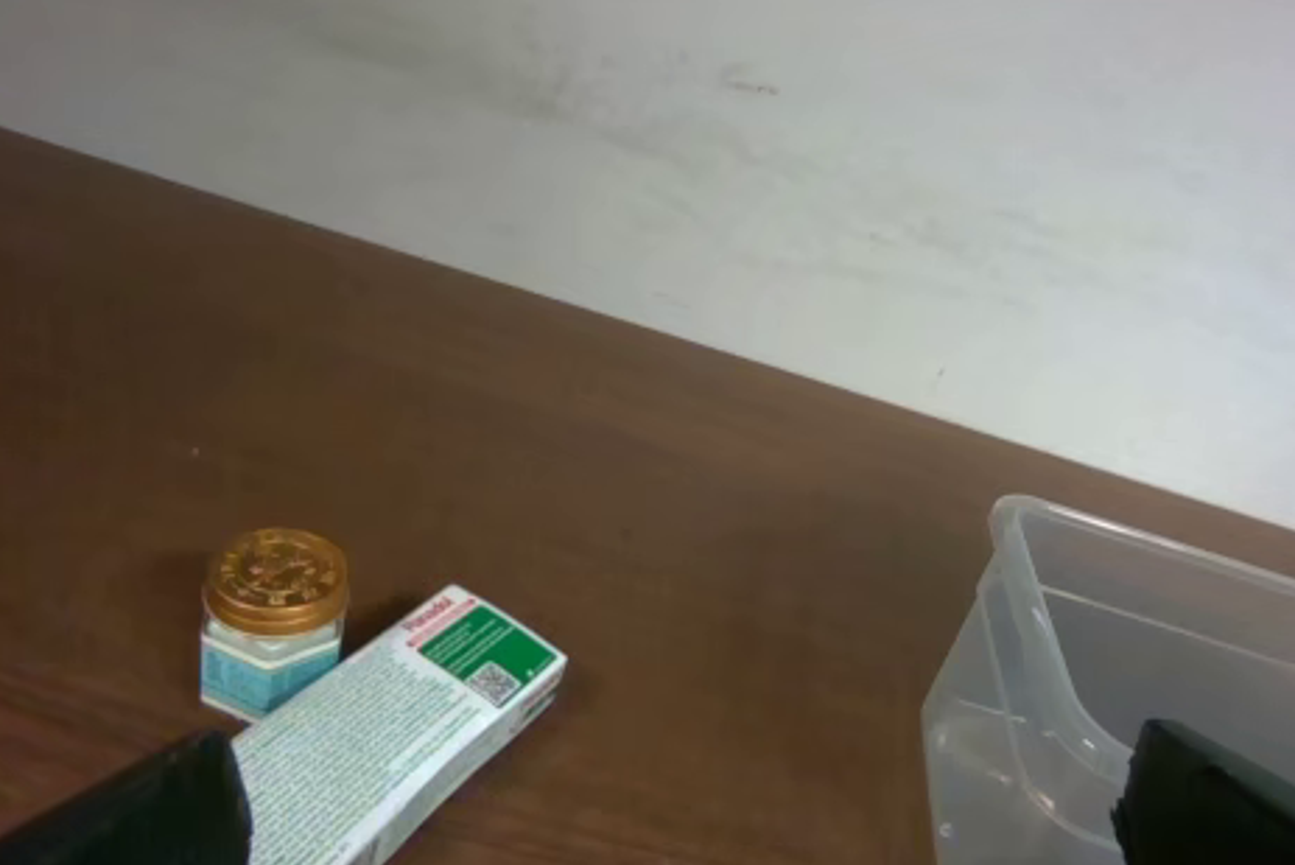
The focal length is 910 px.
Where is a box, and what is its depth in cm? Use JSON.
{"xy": [359, 757], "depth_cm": 24.8}
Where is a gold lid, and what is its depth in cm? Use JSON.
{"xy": [278, 578], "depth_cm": 26.6}
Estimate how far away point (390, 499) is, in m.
0.39
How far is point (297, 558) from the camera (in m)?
0.27
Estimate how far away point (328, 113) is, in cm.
59.6
